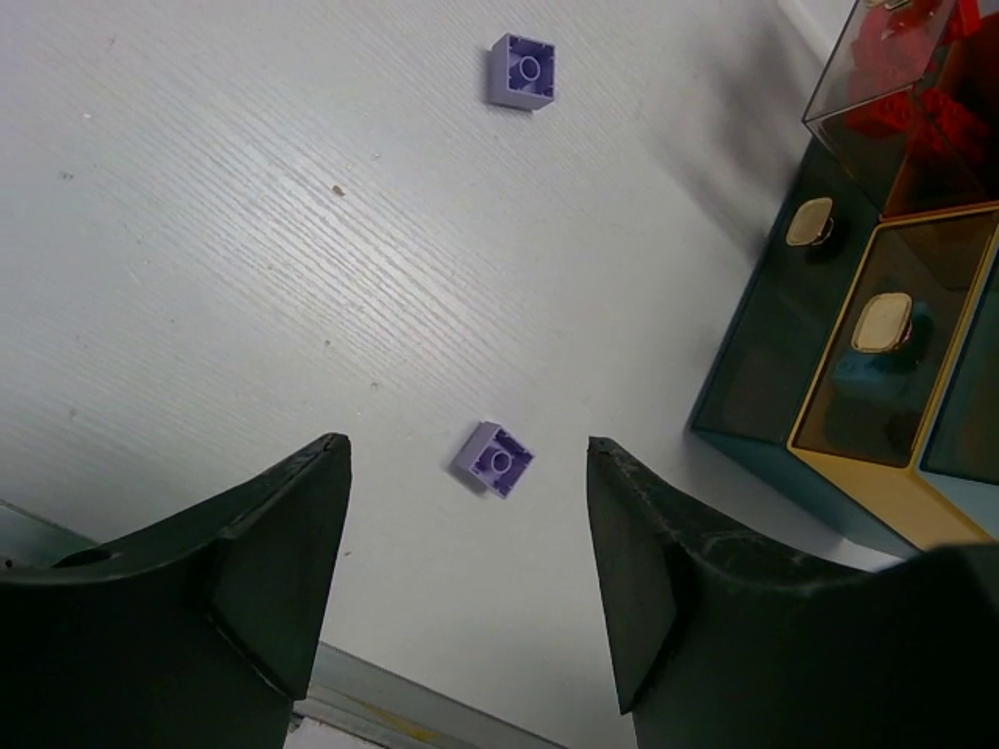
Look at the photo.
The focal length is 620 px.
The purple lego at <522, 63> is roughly 3.7 cm across.
